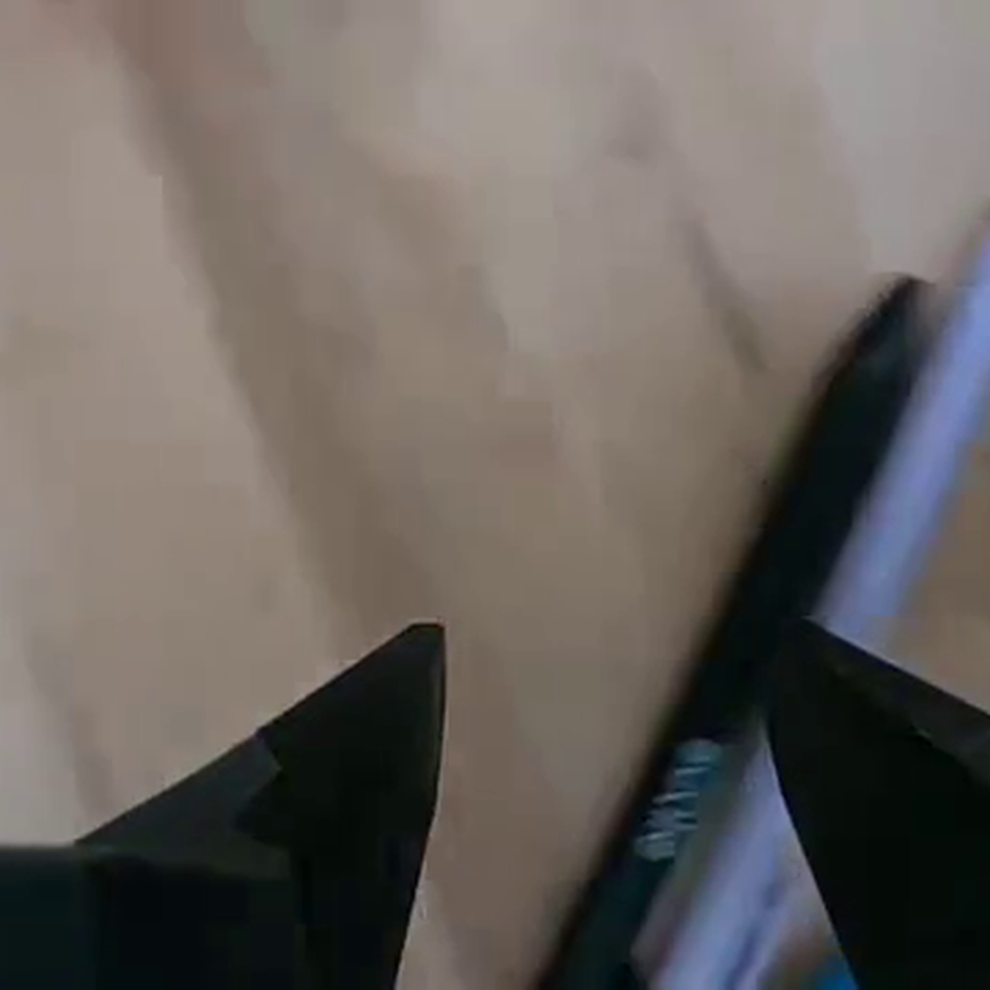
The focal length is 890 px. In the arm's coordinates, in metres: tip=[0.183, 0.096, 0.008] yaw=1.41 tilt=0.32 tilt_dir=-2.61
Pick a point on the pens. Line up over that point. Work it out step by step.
Pens: pixel (790, 595)
Where the gripper would land: (620, 616)
Gap right in the image ≈ 0.024 m
Gap up in the image ≈ 0.005 m
Image right, in the arm's axes = (cos(yaw), sin(yaw)) = (cos(1.41), sin(1.41)) = (0.160, 0.987)
Image up, in the arm's axes = (-sin(yaw), cos(yaw)) = (-0.987, 0.160)
Move = gap right × image right + gap up × image up = 0.024 × (0.160, 0.987) + 0.005 × (-0.987, 0.160) = (-0.001, 0.024) m
New position = tip + move = (0.183, 0.096) + (-0.001, 0.024) = (0.182, 0.120) m
Length of the move = √((-0.001)² + 0.024²) = 0.024 m
Lined up already (within 0.02 m)? 0.024 ≥ 0.02, so no
